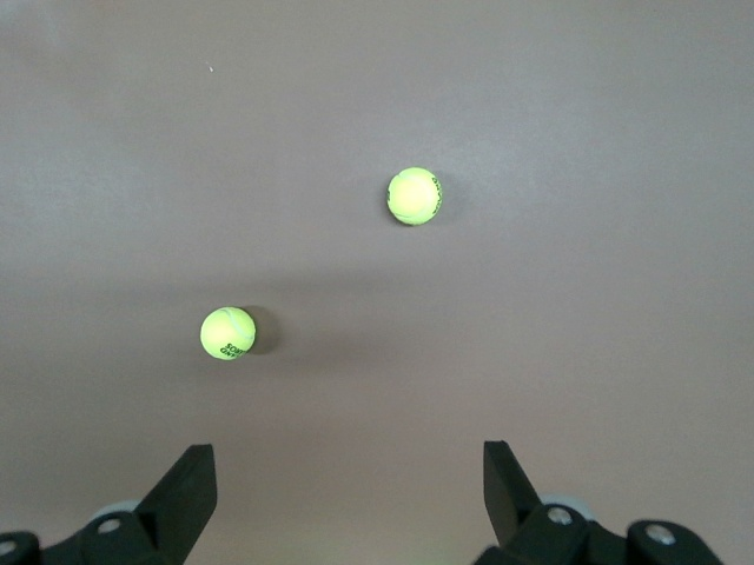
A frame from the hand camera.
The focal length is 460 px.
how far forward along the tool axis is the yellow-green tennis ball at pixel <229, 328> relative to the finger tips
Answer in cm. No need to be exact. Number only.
40
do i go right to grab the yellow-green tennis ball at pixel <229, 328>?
no
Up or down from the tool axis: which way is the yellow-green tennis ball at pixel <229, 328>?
down
